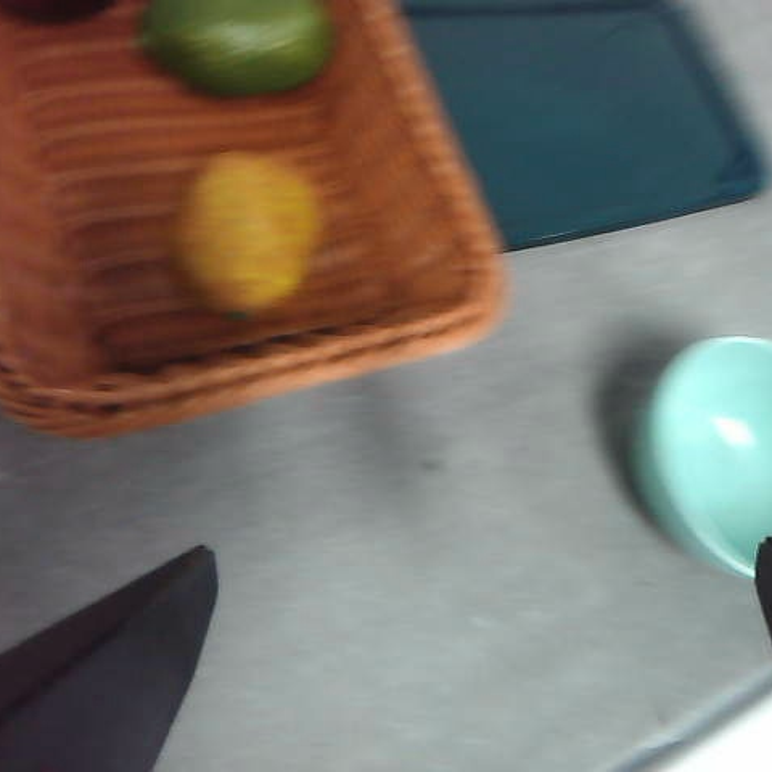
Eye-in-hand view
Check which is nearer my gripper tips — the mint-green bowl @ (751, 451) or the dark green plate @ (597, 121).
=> The mint-green bowl.
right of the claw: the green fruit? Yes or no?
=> No.
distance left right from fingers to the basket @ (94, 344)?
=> 16.0 centimeters left.
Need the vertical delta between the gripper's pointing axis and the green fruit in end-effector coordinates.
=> 9.7 centimeters up.
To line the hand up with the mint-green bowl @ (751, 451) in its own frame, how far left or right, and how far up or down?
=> 14.3 centimeters right; 10.4 centimeters down.
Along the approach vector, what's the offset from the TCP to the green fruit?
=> Approx. 24.0 centimeters.
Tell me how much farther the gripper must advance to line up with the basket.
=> Approx. 17.7 centimeters.
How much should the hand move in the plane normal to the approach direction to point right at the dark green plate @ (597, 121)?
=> 6.5 centimeters right; 6.6 centimeters up.
